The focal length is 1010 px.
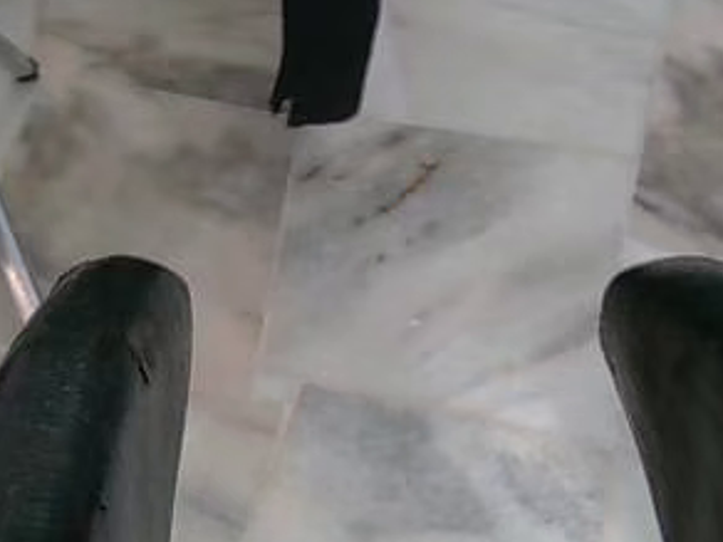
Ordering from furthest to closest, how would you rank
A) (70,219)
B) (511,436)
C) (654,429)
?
(70,219)
(511,436)
(654,429)

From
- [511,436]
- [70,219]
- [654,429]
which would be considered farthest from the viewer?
[70,219]

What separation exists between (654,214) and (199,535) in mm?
481

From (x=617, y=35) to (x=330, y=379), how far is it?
1.611ft

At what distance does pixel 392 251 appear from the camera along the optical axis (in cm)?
91.4

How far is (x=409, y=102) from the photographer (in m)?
1.018

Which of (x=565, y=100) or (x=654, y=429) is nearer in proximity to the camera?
(x=654, y=429)

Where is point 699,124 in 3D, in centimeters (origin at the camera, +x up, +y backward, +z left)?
(13.9, -97.4, -32.5)

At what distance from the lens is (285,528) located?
77.3cm

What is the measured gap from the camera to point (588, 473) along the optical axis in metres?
0.783

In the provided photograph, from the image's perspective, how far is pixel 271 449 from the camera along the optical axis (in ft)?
2.660

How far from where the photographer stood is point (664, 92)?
100.2cm

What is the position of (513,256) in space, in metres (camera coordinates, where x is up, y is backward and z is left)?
(0.013, -0.902, -0.136)

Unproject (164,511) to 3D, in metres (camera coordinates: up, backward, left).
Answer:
(-0.021, -0.091, 0.017)

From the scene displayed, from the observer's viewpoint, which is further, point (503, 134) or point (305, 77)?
point (503, 134)

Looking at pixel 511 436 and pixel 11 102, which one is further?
pixel 11 102

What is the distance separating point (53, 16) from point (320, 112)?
0.454 m

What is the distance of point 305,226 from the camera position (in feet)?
3.069

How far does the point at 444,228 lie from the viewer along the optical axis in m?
0.923

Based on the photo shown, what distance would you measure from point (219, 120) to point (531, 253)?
13.58 inches

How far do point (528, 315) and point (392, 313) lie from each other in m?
0.115

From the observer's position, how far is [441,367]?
844mm

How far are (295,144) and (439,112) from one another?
14.6 centimetres
